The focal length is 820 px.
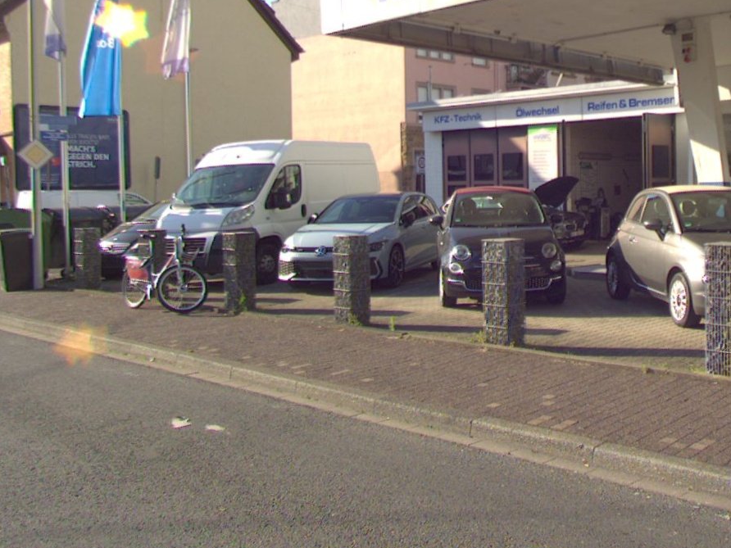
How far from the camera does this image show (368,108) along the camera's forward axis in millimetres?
42810

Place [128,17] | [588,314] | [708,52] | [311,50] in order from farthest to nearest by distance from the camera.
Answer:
[311,50] → [128,17] → [708,52] → [588,314]

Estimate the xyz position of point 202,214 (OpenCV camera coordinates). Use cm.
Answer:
(-259, -98, 1404)

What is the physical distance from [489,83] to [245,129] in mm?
15783

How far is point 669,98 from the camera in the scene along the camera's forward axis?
1846 centimetres

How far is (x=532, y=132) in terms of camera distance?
21.9 m

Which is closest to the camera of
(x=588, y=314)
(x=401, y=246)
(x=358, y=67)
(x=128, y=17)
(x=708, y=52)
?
(x=588, y=314)

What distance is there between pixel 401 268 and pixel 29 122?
69.5 feet

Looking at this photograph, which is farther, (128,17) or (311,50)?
(311,50)

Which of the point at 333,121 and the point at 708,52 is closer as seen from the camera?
the point at 708,52

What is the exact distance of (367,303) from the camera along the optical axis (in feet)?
31.3

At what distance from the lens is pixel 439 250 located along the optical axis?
40.8 ft

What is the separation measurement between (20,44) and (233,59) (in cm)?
806

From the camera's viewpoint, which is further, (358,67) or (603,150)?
(358,67)

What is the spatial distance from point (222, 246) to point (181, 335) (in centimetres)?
397

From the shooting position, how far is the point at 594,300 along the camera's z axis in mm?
10652

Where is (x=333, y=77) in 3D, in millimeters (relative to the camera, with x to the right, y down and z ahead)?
(-1697, -10427, 44871)

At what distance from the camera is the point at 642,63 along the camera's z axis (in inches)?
608

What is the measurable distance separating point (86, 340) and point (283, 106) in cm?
2739

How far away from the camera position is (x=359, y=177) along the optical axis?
16703 millimetres

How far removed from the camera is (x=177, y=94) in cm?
3324

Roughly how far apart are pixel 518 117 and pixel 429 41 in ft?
34.0

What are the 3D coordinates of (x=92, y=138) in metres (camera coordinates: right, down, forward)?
(-9.60, -4.80, 31.22)
